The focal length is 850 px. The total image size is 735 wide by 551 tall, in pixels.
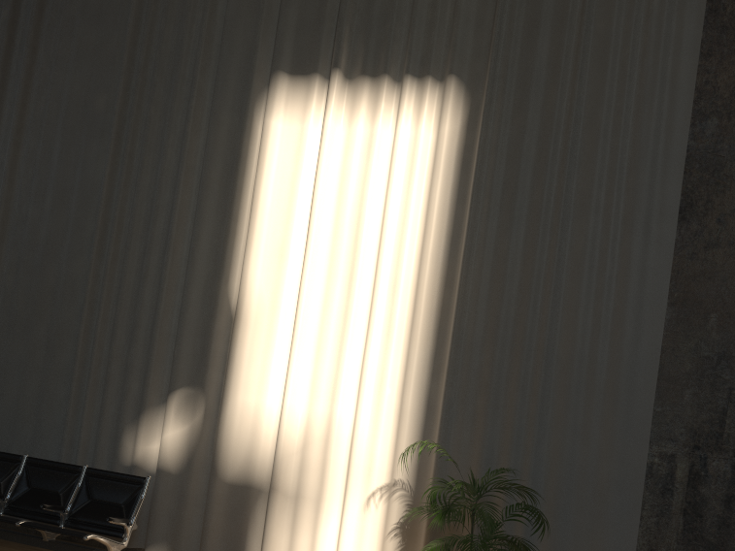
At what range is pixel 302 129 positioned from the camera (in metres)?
7.72

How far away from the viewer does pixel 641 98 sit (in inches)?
268

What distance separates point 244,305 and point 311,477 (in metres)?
1.62

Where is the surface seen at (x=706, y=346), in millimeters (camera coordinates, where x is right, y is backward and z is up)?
(2581, -6388, -535)

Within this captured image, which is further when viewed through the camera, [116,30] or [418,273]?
[116,30]

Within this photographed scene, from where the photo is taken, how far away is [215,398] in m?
7.53

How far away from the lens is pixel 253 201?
302 inches

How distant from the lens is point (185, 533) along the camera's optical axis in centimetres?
730

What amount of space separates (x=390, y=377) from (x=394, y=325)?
1.43ft

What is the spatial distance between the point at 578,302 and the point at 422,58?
2.49m

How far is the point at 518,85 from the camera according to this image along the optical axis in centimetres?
717

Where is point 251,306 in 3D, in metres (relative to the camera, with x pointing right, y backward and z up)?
(-1.01, -7.53, -0.27)

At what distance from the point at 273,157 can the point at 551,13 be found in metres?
2.61

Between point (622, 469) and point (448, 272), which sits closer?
point (622, 469)

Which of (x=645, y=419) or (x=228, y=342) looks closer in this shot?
(x=645, y=419)

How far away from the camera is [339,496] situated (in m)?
6.98

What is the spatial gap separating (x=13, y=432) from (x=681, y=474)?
603 centimetres

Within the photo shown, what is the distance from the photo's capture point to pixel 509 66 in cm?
720

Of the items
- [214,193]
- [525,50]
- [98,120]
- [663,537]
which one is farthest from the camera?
[98,120]

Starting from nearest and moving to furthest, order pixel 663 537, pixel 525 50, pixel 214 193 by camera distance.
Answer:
1. pixel 663 537
2. pixel 525 50
3. pixel 214 193

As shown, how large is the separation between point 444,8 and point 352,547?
456cm

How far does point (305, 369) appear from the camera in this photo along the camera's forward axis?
23.9ft

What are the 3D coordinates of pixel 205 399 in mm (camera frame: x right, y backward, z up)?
(-1423, -7480, -1085)
